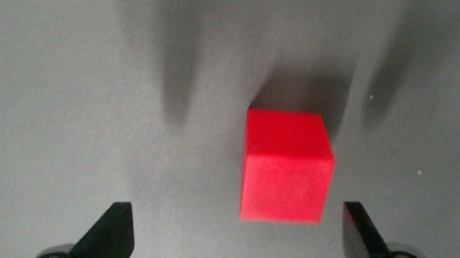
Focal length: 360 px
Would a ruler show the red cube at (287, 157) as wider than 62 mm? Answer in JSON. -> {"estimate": false}
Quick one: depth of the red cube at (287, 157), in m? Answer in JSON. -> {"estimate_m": 0.140}
